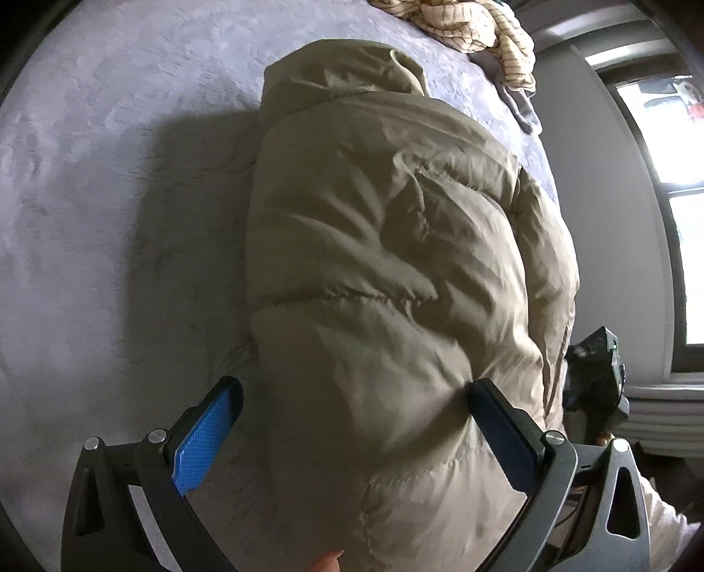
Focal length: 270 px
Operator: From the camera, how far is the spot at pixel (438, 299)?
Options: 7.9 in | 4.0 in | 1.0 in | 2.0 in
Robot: 4.0 in
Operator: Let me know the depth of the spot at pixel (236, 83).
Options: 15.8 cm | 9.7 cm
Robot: 15.8 cm
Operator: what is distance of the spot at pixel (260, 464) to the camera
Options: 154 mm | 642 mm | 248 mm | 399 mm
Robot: 154 mm
